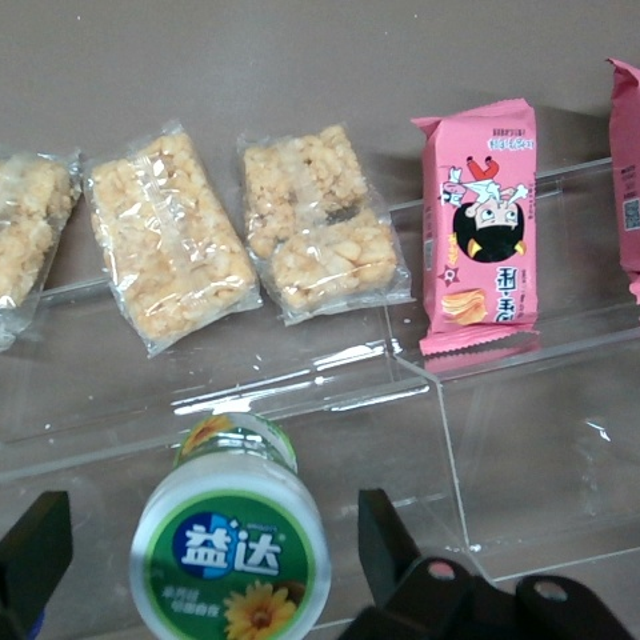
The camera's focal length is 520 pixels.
Along the gripper's own axes, the green gum is offset from the fingertips by 4 mm to the right, 4 mm down and 21 mm back.
